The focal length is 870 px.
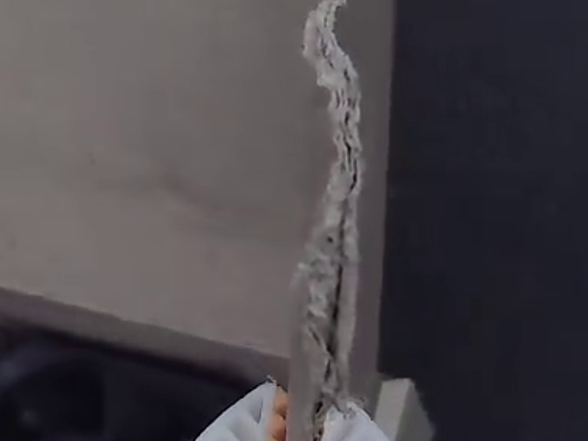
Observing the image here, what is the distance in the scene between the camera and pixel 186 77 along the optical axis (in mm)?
182

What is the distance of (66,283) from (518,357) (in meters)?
0.146

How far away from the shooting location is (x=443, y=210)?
29.8cm

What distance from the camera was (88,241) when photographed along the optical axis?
8.30 inches

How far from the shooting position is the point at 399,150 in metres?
0.311

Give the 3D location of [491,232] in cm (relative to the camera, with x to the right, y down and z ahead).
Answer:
(6.8, 0.4, 29.1)

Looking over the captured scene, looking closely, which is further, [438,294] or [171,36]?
[438,294]

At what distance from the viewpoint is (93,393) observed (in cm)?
27.7

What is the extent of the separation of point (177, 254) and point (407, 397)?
88 mm

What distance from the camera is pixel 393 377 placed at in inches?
10.98

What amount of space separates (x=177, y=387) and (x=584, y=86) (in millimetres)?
183

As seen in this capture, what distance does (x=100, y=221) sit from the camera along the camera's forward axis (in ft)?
0.679

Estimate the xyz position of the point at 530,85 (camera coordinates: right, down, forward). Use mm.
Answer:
(89, -51, 309)

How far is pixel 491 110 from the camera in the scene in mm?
309

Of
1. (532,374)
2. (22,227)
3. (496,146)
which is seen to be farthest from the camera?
(496,146)

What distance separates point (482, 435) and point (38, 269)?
0.147 m

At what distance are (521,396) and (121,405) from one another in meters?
0.131

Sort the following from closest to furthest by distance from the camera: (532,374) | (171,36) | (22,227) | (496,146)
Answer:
1. (171,36)
2. (22,227)
3. (532,374)
4. (496,146)

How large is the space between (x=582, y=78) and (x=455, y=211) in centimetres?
7.4

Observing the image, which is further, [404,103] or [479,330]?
[404,103]

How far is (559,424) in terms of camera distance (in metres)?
0.260

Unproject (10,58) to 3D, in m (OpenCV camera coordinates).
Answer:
(-0.069, -0.040, 0.196)

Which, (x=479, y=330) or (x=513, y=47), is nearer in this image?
(x=479, y=330)
